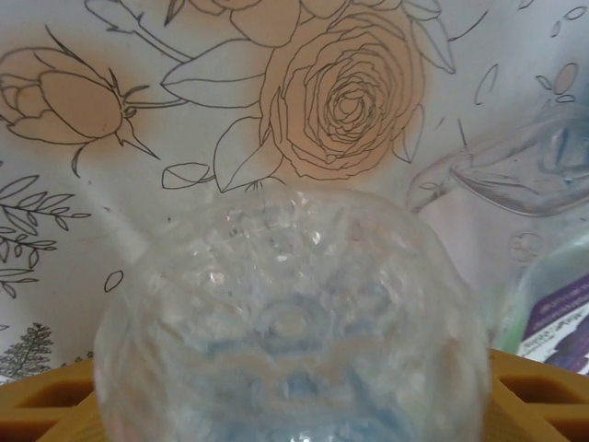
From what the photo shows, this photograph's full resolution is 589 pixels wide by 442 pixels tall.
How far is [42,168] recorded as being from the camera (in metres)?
0.06

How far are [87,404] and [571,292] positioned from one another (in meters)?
0.11

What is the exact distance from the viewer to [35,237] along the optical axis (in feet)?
0.23

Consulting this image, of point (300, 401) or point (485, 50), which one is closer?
point (300, 401)

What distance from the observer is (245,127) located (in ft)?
0.25

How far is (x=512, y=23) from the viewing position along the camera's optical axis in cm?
8.9

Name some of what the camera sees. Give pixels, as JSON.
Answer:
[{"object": "clear bottle", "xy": [294, 313]}]

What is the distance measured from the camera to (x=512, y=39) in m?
0.09

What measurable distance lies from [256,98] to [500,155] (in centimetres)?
8.3

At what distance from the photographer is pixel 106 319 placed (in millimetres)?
81

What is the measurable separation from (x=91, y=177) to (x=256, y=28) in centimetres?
4.1

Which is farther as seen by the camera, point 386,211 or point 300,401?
point 386,211

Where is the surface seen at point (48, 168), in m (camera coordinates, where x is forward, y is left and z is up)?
(0.064, 0.043, 0.009)

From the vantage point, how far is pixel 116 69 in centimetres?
6.1

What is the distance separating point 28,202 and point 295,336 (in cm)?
5.4

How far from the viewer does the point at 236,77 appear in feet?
0.23

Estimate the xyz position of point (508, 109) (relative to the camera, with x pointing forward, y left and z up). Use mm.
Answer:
(103, -63, 32)

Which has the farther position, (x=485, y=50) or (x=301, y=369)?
(x=485, y=50)
